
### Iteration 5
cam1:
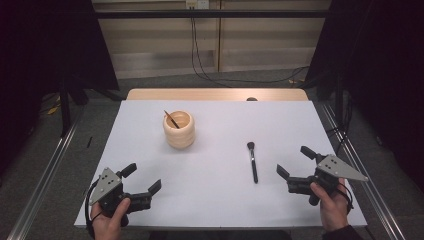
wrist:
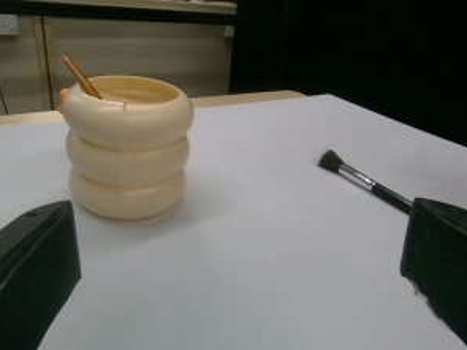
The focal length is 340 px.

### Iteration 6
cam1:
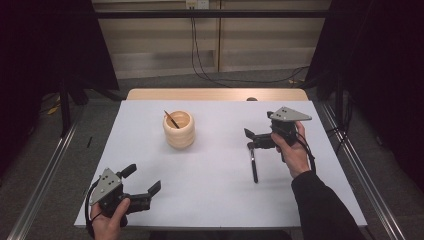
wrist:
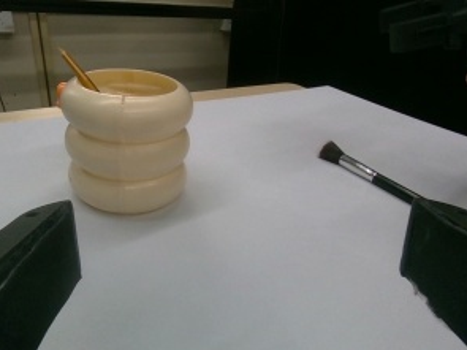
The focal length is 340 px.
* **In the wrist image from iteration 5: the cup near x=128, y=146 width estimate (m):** 0.098
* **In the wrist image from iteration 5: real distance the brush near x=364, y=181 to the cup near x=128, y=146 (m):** 0.273
